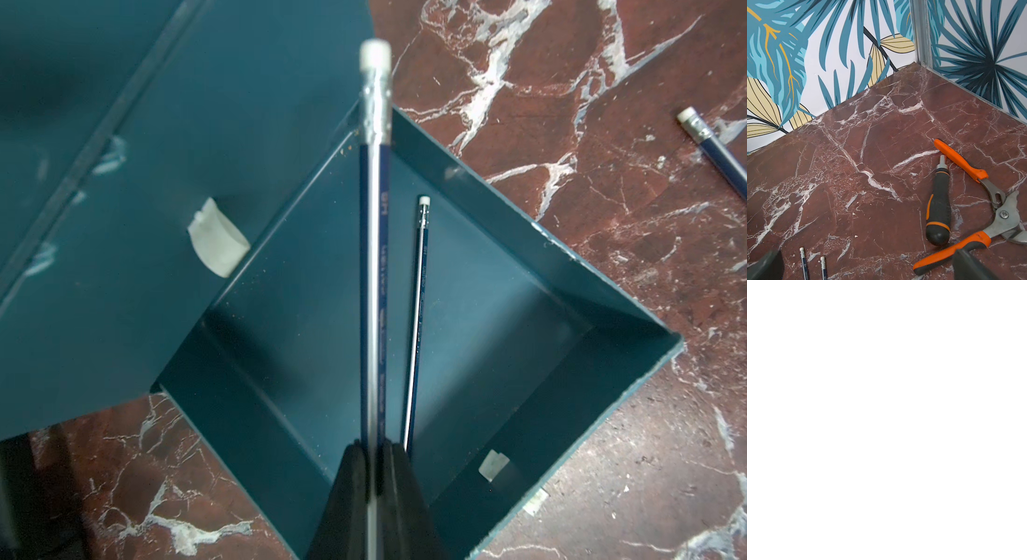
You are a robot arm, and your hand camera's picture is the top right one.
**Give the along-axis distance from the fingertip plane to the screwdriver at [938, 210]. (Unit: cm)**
14.3cm

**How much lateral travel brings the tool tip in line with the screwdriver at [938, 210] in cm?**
Right: 10.5cm

